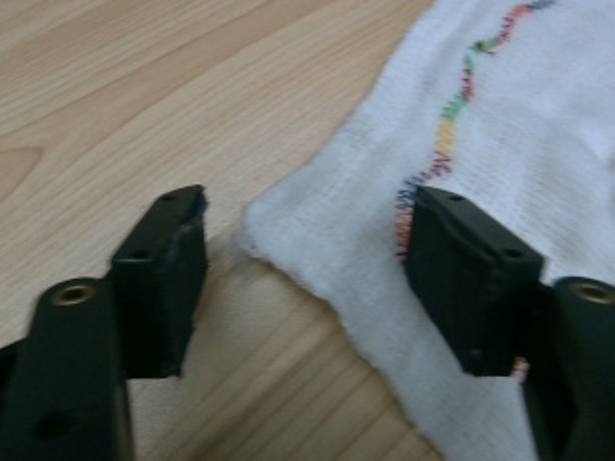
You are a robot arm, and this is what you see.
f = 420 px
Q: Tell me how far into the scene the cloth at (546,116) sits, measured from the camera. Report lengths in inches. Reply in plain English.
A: 5.3 inches.
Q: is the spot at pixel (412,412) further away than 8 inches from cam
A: nope
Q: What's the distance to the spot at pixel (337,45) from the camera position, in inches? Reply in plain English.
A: Somewhere near 5.5 inches.
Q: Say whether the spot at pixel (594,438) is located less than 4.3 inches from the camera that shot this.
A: yep
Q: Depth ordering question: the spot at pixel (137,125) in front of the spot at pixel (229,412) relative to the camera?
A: nope
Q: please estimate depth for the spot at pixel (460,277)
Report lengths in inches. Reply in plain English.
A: I'd say 3.2 inches.
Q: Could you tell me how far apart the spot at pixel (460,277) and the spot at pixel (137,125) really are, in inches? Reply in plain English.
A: 3.8 inches or so.
